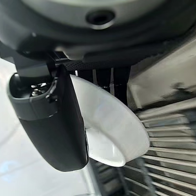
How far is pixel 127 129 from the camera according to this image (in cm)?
13.3

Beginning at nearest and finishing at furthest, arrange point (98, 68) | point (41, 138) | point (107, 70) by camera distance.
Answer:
point (41, 138)
point (98, 68)
point (107, 70)

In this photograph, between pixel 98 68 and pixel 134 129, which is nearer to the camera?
pixel 98 68

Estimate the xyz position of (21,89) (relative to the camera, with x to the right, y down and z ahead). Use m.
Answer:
(-0.037, -0.004, 0.057)

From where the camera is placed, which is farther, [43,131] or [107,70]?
[107,70]

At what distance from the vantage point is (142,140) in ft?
0.469

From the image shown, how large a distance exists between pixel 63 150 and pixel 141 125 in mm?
96

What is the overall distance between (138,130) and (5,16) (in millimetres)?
138

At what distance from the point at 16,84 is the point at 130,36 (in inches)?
2.13

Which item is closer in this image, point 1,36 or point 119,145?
point 1,36

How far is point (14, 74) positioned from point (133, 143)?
5.12 inches

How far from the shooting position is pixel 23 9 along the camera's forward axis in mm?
38

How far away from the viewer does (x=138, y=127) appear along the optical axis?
0.450ft

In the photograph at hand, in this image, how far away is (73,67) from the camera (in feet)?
0.316

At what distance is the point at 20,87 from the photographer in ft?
0.187

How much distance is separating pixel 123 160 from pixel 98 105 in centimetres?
7.9

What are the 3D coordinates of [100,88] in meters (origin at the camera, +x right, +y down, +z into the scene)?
(0.002, -0.009, 0.122)

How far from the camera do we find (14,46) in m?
0.045

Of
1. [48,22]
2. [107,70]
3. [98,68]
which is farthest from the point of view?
[107,70]

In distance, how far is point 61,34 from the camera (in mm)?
43

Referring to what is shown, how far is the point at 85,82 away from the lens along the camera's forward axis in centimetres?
12.2

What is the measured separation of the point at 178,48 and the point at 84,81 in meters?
0.096

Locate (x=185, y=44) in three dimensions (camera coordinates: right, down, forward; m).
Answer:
(0.079, -0.049, 0.123)
